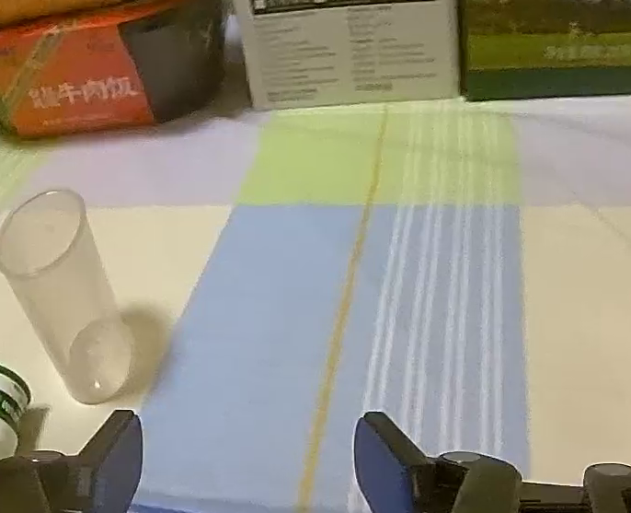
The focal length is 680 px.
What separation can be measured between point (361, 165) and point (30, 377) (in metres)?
0.204

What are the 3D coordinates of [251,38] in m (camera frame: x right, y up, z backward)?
(-0.037, 0.132, -0.402)

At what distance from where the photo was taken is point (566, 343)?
262 millimetres

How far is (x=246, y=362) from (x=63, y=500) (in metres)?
0.188

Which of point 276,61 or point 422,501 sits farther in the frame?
point 276,61

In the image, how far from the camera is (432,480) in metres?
0.099

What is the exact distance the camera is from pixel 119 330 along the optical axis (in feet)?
0.884

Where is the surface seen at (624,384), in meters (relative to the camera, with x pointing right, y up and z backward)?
(0.119, -0.048, -0.243)

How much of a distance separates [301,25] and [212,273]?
0.556ft

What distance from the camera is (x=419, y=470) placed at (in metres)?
0.101

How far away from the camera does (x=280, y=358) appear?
27.4cm

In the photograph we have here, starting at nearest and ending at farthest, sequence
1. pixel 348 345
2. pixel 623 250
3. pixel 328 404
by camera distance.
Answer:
pixel 328 404
pixel 348 345
pixel 623 250

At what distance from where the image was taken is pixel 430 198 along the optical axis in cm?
34.5

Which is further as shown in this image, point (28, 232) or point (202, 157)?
point (202, 157)

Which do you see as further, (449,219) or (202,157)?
(202,157)

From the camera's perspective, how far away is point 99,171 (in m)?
0.401

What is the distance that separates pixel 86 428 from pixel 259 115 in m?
0.241

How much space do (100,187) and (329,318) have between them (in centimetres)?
17.6

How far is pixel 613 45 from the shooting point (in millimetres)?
383

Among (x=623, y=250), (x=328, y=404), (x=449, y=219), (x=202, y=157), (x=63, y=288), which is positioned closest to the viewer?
(x=63, y=288)

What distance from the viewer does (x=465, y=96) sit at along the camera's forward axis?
41.3 centimetres

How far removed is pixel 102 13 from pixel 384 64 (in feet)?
0.564

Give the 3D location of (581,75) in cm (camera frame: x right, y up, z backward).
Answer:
(16.7, 11.1, -39.7)
